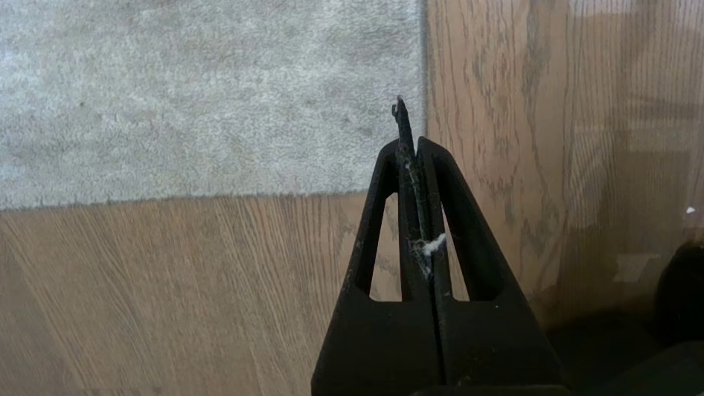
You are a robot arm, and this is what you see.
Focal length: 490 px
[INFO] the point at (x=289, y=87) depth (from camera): 44.6 cm
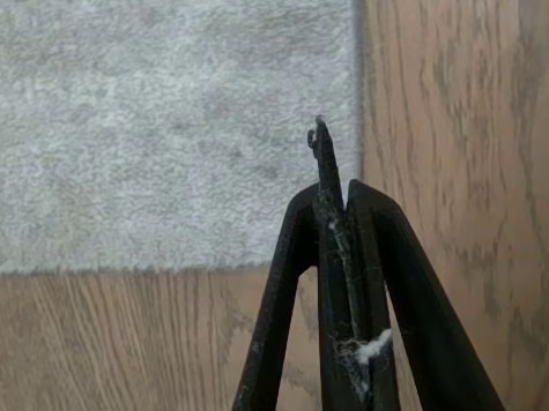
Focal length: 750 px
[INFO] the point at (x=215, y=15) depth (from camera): 43.1 cm
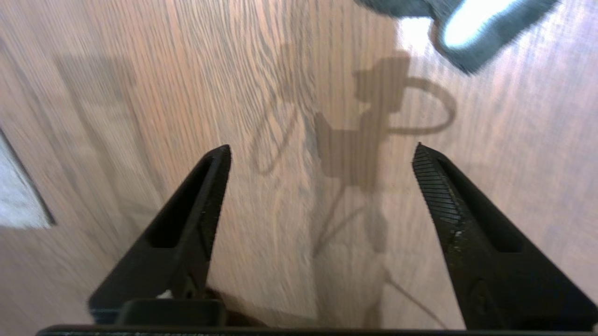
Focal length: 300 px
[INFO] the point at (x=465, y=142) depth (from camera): 28.0 cm
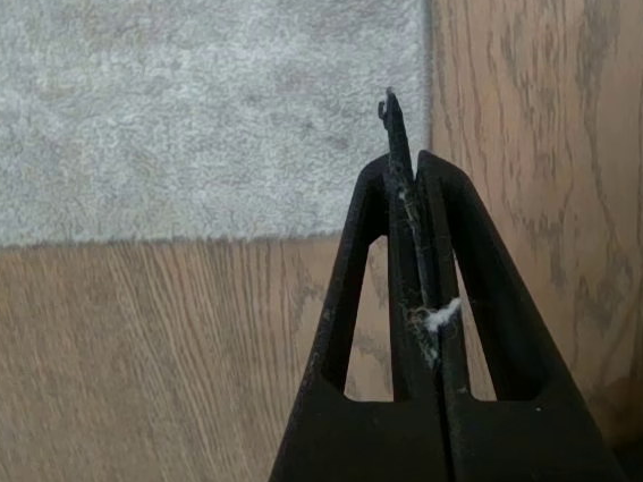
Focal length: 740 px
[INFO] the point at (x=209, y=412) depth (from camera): 58.4 cm
